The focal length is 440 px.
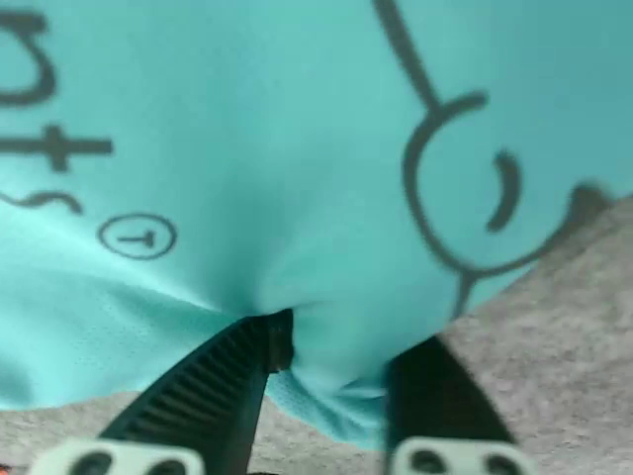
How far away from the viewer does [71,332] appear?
126mm

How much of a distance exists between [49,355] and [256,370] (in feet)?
0.230

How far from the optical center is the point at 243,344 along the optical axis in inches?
4.25

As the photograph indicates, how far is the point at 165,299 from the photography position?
0.121m

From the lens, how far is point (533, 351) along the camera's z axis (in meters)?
0.130

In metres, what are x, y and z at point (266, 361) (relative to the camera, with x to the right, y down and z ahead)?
(-0.015, 0.031, 0.113)

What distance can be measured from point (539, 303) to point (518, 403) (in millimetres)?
61

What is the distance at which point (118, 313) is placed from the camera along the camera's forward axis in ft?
0.401

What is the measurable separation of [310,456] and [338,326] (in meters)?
0.117

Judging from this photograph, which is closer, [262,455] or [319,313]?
[319,313]

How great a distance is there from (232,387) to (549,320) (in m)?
0.082

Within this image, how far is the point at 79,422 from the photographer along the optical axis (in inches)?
7.00

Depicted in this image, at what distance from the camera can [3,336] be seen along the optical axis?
0.126 meters

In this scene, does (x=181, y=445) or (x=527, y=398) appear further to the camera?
(x=527, y=398)

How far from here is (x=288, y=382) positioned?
0.418 feet

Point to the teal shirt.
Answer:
(296, 147)

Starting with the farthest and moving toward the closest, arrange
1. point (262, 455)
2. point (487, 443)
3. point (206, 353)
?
point (262, 455) > point (206, 353) > point (487, 443)

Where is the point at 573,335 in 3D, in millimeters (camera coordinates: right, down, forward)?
(68, 27, 123)
